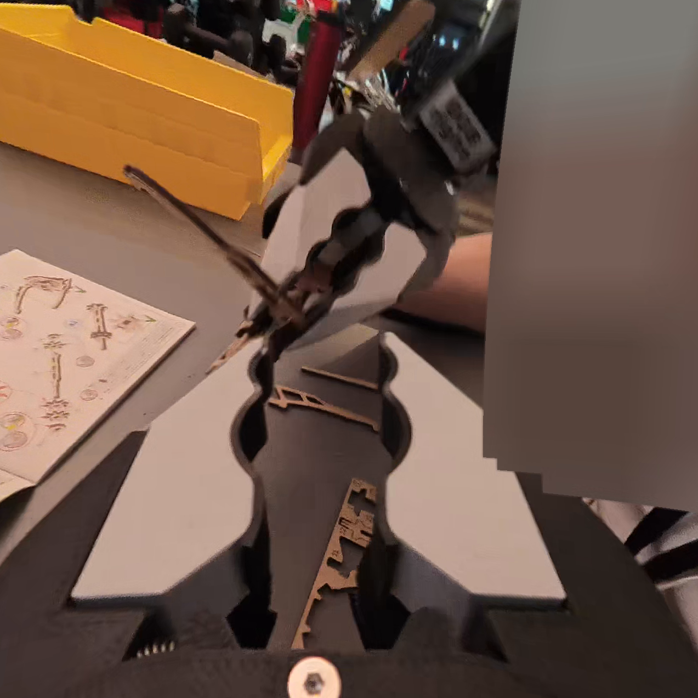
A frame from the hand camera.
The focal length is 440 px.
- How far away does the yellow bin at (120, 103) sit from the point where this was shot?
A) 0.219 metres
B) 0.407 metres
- B
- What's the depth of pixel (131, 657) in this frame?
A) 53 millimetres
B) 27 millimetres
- A
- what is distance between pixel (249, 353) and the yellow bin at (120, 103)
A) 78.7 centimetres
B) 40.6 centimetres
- B
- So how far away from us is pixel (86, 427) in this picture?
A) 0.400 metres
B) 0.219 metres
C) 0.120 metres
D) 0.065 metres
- B
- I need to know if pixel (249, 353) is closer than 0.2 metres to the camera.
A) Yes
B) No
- A
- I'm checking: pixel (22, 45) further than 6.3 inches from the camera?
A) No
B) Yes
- B
